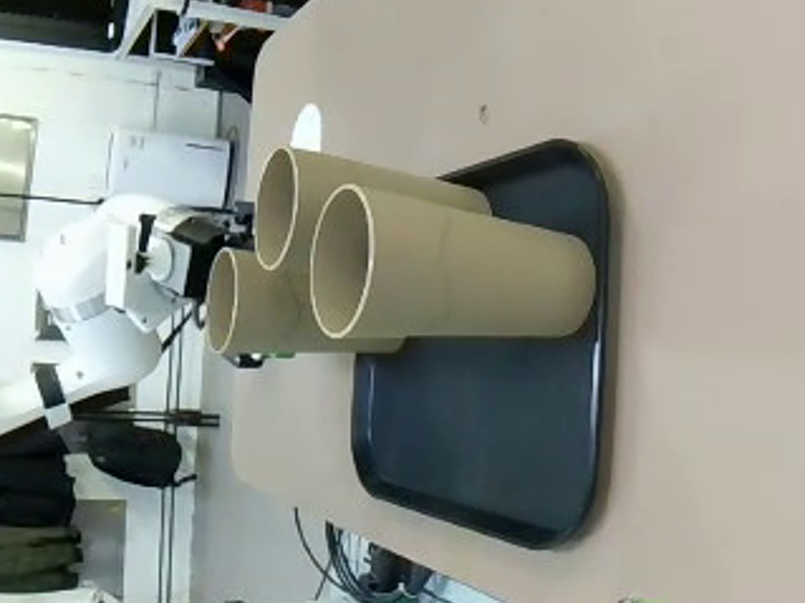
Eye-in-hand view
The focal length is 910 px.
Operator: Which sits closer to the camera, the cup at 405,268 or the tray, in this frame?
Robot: Between the cup at 405,268 and the tray, the one that comes first in depth is the cup.
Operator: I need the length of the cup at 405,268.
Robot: The actual length of the cup at 405,268 is close to 17.1 cm.
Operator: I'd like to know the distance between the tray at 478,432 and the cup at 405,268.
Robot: The distance of the tray at 478,432 from the cup at 405,268 is about 21.5 cm.
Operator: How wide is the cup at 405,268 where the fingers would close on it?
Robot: The breadth of the cup at 405,268 is about 7.1 cm.
